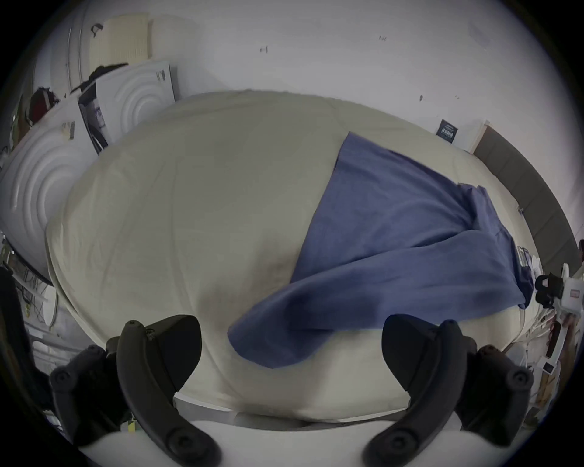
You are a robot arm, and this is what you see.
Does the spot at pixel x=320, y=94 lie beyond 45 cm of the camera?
yes
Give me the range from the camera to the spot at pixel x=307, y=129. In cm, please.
~35.4 cm
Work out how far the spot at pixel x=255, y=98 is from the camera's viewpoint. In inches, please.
~21.3 in
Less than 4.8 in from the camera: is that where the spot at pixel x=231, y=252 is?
no
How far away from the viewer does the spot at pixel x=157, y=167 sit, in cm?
~25.9 cm
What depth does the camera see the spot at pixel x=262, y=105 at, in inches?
~18.5 in
